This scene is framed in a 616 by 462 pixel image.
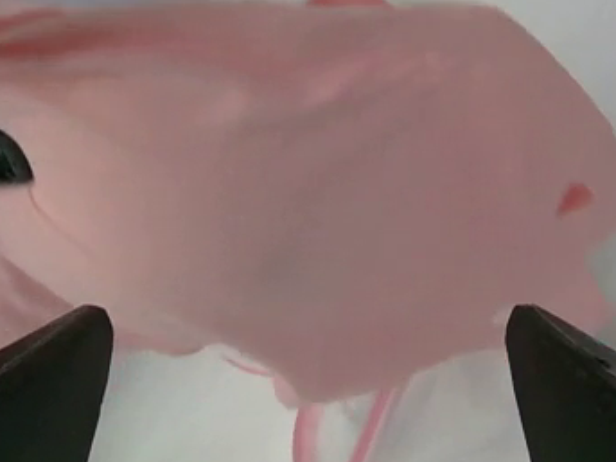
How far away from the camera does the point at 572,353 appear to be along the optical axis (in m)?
0.114

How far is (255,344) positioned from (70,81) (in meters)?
0.099

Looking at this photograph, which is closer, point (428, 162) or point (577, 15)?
point (428, 162)

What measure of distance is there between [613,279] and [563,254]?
0.158 m

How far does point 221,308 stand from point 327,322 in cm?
4.1

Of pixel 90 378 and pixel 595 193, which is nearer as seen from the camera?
pixel 90 378

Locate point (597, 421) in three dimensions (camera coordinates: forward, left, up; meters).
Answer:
(0.103, -0.043, -0.028)

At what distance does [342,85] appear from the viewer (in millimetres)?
182

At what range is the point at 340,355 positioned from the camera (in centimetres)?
24.6

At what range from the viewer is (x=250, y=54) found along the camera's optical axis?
173mm

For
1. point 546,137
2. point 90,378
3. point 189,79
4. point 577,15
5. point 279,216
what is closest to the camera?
point 90,378

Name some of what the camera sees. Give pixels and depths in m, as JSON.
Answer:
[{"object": "cloth", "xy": [291, 180], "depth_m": 0.194}]

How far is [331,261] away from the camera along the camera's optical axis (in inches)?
8.58

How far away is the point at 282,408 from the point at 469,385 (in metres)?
0.141

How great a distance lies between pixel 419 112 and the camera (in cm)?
19.9

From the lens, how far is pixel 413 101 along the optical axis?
0.643 feet

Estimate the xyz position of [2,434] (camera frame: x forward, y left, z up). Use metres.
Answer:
(0.099, 0.042, -0.028)

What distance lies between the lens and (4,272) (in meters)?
0.220
